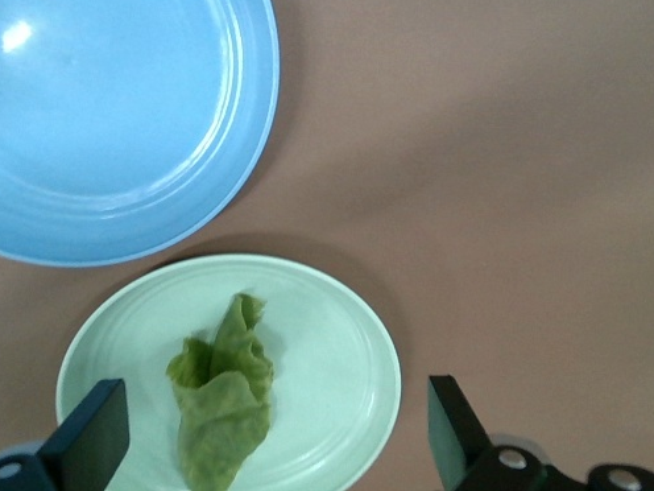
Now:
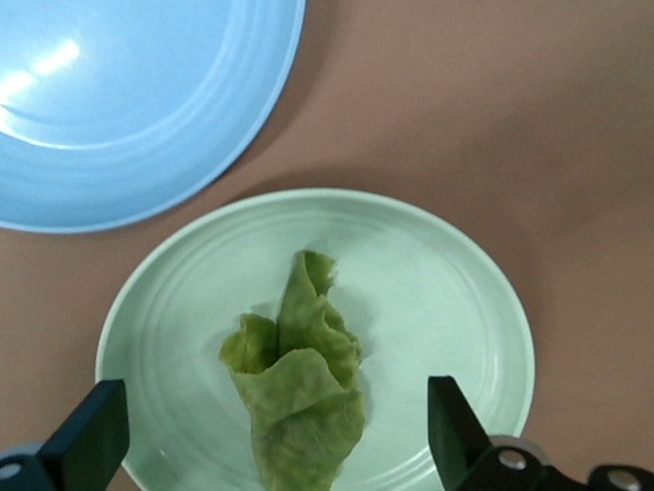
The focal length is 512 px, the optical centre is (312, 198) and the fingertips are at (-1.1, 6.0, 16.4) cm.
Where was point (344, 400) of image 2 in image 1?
[256, 410]
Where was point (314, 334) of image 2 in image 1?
[240, 359]
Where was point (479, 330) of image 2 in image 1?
[364, 365]
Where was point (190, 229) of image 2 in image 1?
[157, 274]
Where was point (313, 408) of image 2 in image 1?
[231, 415]
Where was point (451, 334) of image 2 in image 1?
[344, 366]
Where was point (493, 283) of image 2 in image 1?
[378, 334]
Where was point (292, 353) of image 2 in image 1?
[223, 374]
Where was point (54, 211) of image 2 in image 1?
[53, 249]
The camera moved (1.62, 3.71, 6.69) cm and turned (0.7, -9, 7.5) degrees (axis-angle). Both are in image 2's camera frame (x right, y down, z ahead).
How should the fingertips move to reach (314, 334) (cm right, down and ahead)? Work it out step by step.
Same point in image 1: (240, 359)
Lens distortion: small
Corrected for the turn = (240, 359) rotated by (-0.7, 9, -7.5) degrees = (342, 368)
Shift in y = 368 - 334 = 34 px
Pixels from centre = 368 - 198 = 170 px
Depth = (focal length · move down - pixels from centre · move ahead) / shift = (512 · 3.71 - 170 · 6.69) / 34 = (1899.52 - 1137.3) / 34 = 762.22 / 34 = 22.4 cm
Right of the camera = (x - centre x) · depth / focal length = (314 - 312) · 22.4 / 512 = 0.1 cm
Down from the camera = (y - centre y) · depth / focal length = (334 - 198) · 22.4 / 512 = 5.9 cm
From the fingertips = (right, down, depth) - fingertips = (0.1, 5.9, 22.4) - (-1.1, 6.0, 16.4) = (1.2, -0.1, 6.0) cm
Would the fingertips close on that exact spot? no
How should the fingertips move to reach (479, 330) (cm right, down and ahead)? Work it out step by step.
Same point in image 1: (364, 365)
Lens distortion: small
Corrected for the turn = (364, 365) rotated by (-0.7, 9, -7.5) degrees = (470, 364)
Shift in y = 364 - 330 = 34 px
Pixels from centre = 364 - 198 = 166 px
Depth = (focal length · move down - pixels from centre · move ahead) / shift = (512 · 3.71 - 166 · 6.69) / 34 = (1899.52 - 1110.54) / 34 = 788.98 / 34 = 23.2 cm
Right of the camera = (x - centre x) · depth / focal length = (479 - 312) · 23.2 / 512 = 7.6 cm
Down from the camera = (y - centre y) · depth / focal length = (330 - 198) · 23.2 / 512 = 6.0 cm
From the fingertips = (right, down, depth) - fingertips = (7.6, 6.0, 23.2) - (-1.1, 6.0, 16.4) = (8.7, 0.0, 6.8) cm
Would the fingertips close on that exact spot? no
